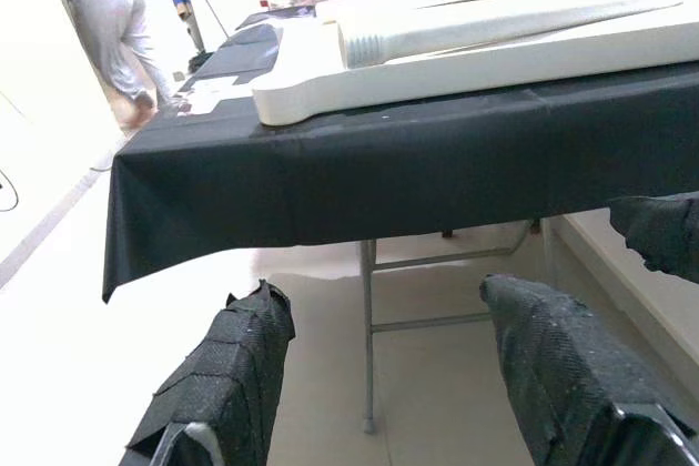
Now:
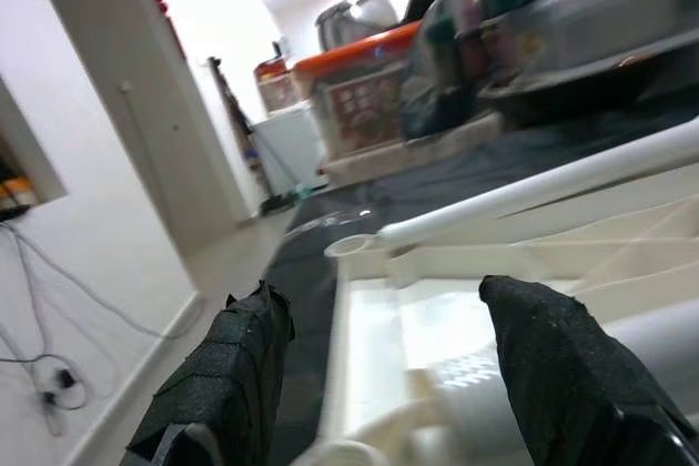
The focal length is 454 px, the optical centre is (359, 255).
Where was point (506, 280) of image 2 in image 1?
on the gripper
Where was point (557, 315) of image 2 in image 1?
on the gripper
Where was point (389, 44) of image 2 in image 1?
out of view
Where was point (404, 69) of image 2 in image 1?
out of view
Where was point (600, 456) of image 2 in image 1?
on the gripper
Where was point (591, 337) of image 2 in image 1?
on the gripper
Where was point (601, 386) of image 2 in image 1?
on the gripper
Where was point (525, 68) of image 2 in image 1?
out of view
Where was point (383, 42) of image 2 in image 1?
out of view
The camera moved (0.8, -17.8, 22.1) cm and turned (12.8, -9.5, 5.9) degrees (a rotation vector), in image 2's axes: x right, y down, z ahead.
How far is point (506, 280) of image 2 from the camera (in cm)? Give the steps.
Match in image 1: it moves with the camera, so can't triangulate
Depth by eye: about 10.5 cm
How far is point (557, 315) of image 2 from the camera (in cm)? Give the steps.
Match in image 1: it moves with the camera, so can't triangulate
Depth by eye: about 8.0 cm
